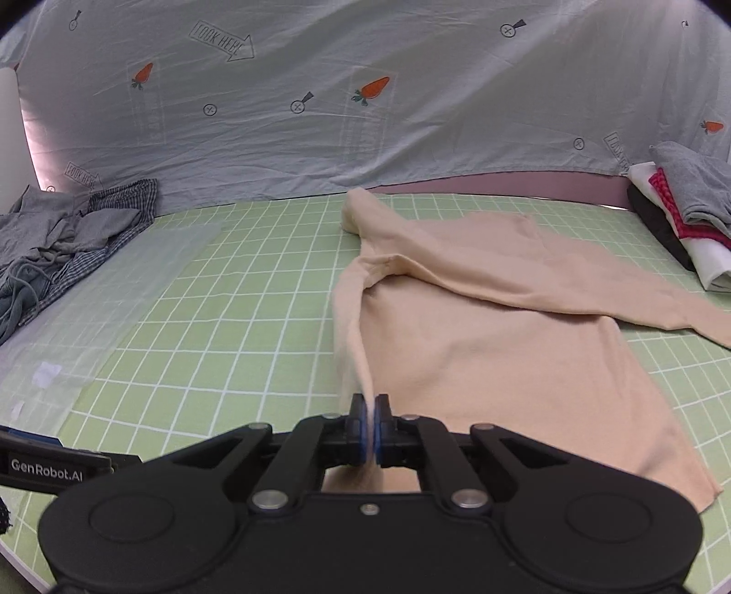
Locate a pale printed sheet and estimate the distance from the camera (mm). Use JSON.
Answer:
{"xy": [366, 92], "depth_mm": 499}

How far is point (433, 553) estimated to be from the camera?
0.042m

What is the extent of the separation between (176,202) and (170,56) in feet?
1.064

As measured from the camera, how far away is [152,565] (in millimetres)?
32

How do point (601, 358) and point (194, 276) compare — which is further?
point (194, 276)

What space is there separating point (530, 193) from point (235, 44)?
25.03 inches

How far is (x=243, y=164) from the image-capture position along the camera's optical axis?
601mm

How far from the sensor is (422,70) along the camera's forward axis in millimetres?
468

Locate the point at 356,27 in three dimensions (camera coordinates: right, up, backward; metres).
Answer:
(-0.028, 0.481, -0.413)

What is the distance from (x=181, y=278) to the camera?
414mm

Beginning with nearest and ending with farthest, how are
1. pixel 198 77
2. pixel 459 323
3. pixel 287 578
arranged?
pixel 287 578 → pixel 459 323 → pixel 198 77

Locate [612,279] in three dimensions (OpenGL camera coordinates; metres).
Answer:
(0.320, 0.049, -0.371)

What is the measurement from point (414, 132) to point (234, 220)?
362 millimetres

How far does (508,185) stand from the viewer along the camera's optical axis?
0.596m

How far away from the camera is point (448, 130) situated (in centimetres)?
54.9

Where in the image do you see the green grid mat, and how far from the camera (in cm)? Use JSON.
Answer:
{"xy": [229, 320], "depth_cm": 33.8}

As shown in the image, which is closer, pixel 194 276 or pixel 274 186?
pixel 194 276

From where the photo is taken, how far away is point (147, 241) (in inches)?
20.88

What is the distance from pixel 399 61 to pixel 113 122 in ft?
2.043
